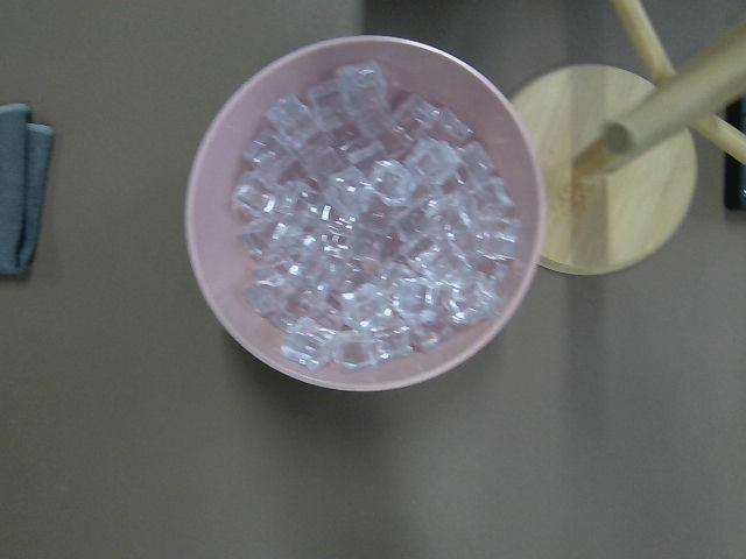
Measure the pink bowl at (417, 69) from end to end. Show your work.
True size ~ 20.0 cm
Edges: (185, 213), (543, 213)
Size in pixels = 543 - 185 = 358 px
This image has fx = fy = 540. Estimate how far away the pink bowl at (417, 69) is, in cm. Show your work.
Depth = focal length * true size / size in pixels = 540 * 20.0 / 358 = 30.2 cm
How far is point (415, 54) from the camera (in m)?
0.32
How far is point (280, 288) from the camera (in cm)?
34.1
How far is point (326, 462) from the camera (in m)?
0.39
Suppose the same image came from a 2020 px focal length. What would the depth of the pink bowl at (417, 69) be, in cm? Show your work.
Depth = focal length * true size / size in pixels = 2020 * 20.0 / 358 = 112.8 cm
